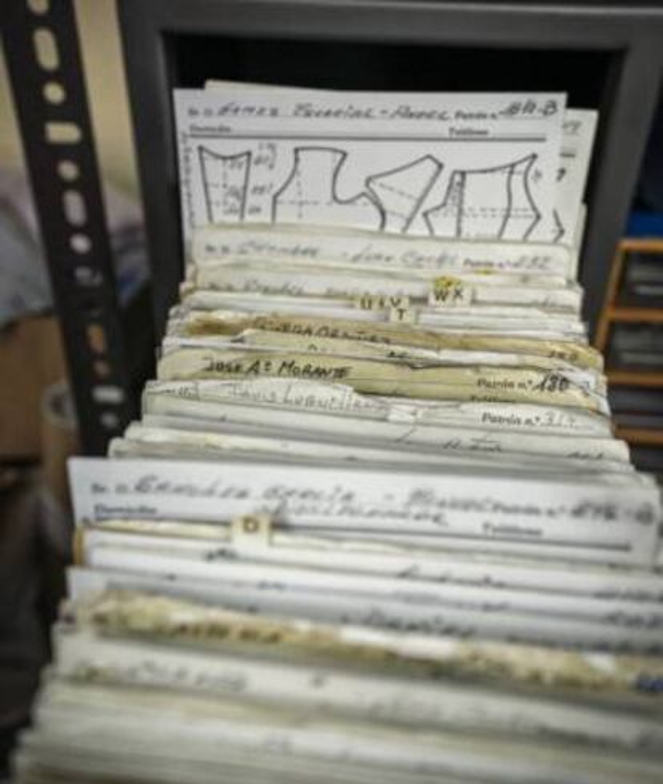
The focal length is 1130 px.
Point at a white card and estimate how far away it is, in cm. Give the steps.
Position in the image: (370, 159)
Endpoints: (178, 149), (556, 165)
Span in pixels = √((556 - 178)² + (165 - 149)²) = 378 px
True span ≈ 20.5 cm
Depth = focal length · true span / span in pixels = 1130 · 20.5 / 378 = 61.3 cm
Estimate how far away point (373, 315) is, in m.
0.603
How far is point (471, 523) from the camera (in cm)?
49.7
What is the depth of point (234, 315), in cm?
59.3
